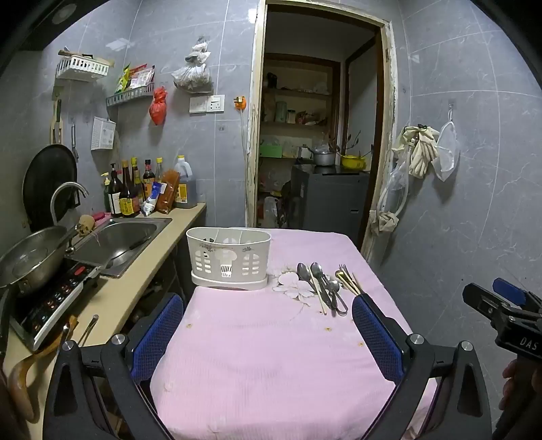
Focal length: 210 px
depth to the spot at pixel (x=358, y=111) = 1.5 meters
measured distance the spot at pixel (x=283, y=412) to the spot at pixel (x=402, y=296) = 1.0 meters
the spot at pixel (x=283, y=412) depth estimate = 0.2 meters
dist the spot at pixel (x=354, y=149) to the spot at pixel (x=291, y=162) = 0.7 meters
camera range to the spot at pixel (x=402, y=296) = 0.9 meters
the spot at pixel (x=291, y=162) compared to the spot at pixel (x=354, y=149), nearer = the spot at pixel (x=354, y=149)
closest to lens, the spot at pixel (x=310, y=170) or the spot at pixel (x=378, y=339) = the spot at pixel (x=378, y=339)
